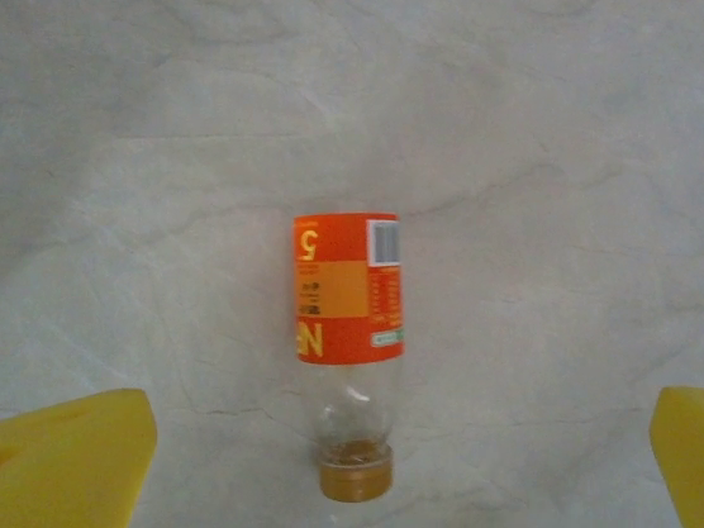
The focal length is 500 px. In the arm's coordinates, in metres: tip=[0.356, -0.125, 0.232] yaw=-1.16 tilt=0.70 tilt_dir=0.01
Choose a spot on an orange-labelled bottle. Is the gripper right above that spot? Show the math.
Orange-labelled bottle: pixel (348, 301)
Where the gripper would land: (286, 351)
Offset right in the image ≈ 0.023 m
Offset up in the image ≈ 0.027 m
Image right, in the arm's axes = (cos(yaw), sin(yaw)) = (cos(-1.16), sin(-1.16)) = (0.399, -0.917)
Image up, in the arm's axes = (-sin(yaw), cos(yaw)) = (0.917, 0.399)
Move = offset right × image right + offset up × image up = 0.023 × (0.399, -0.917) + 0.027 × (0.917, 0.399) = (0.034, -0.010) m
Target = tip + move = (0.356, -0.125) + (0.034, -0.010) = (0.390, -0.135) m
Distance to move = √(0.034² + (-0.010)²) = 0.035 m
Lined up (within 0.02 m)? 0.035 ≥ 0.02, so no
